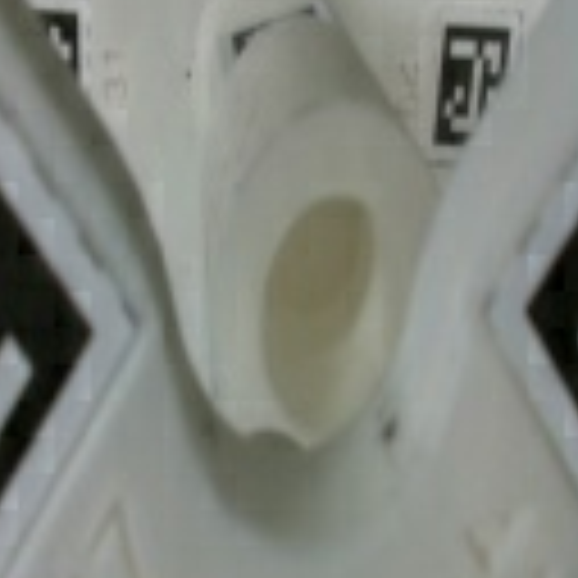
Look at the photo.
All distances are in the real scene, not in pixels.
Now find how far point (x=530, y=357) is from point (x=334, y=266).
My estimate is 3.1 inches.
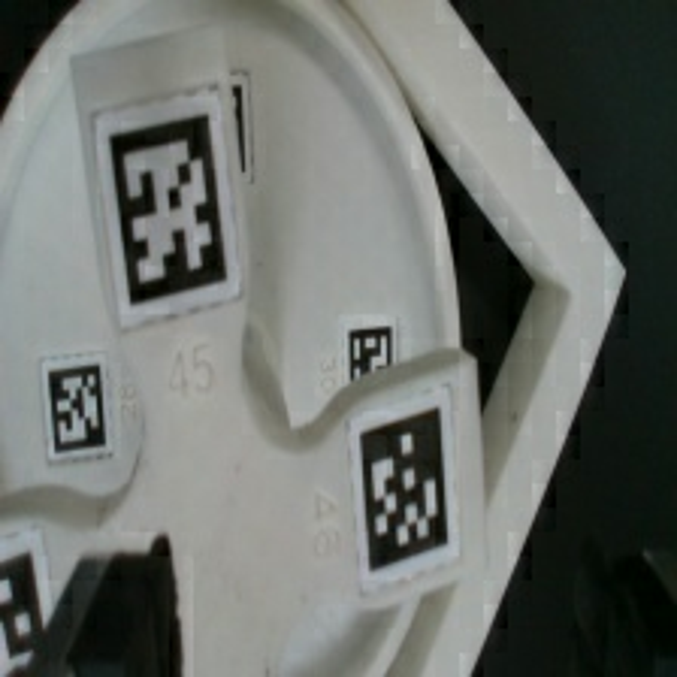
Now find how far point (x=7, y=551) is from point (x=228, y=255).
My estimate is 2.2 inches.
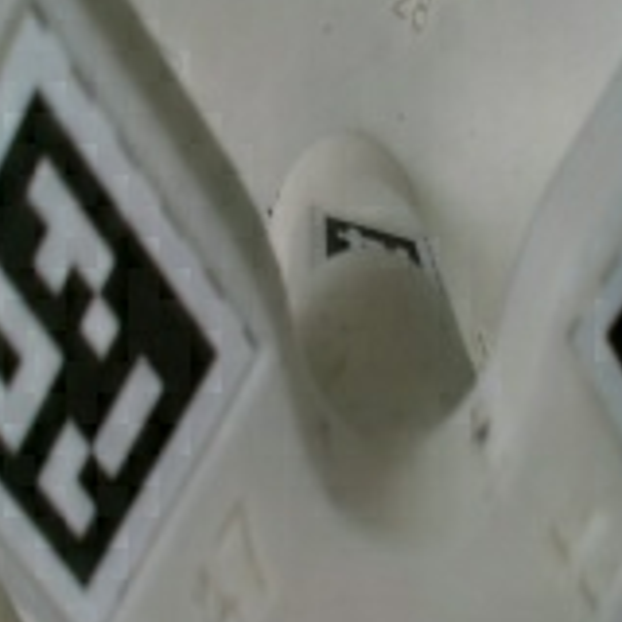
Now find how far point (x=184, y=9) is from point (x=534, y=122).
My estimate is 3.6 inches.
